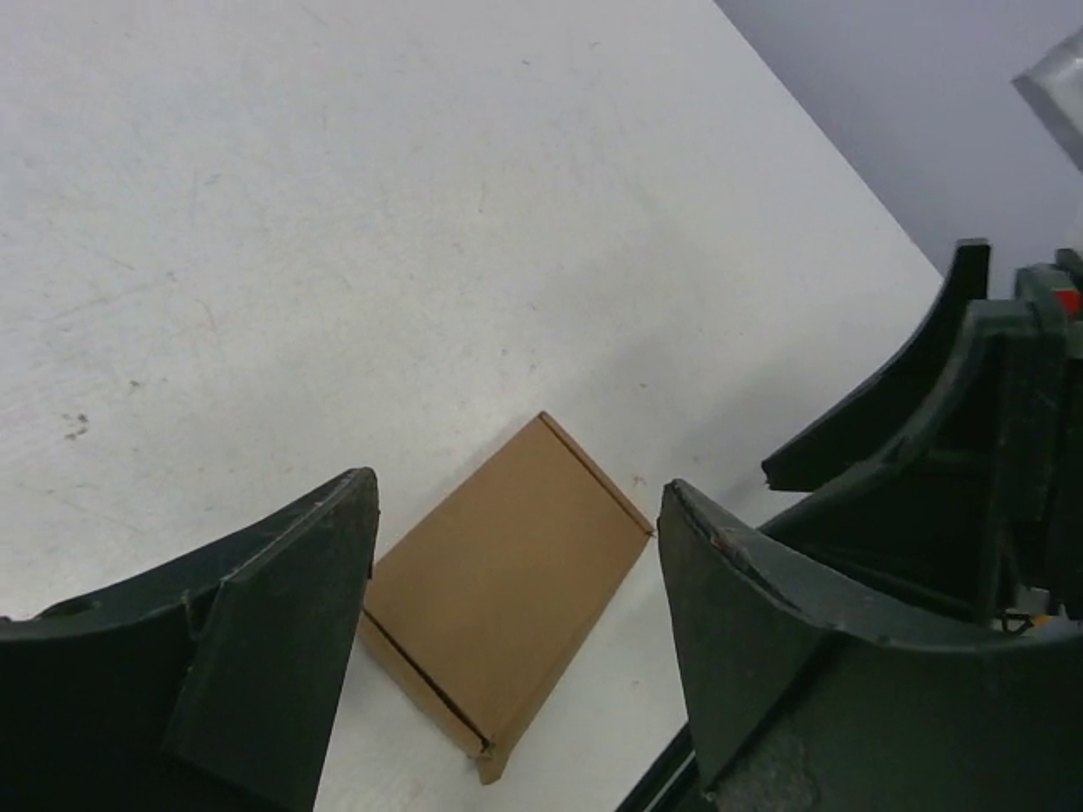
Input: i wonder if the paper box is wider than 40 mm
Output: yep
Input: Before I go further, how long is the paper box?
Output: It comes to about 136 mm.
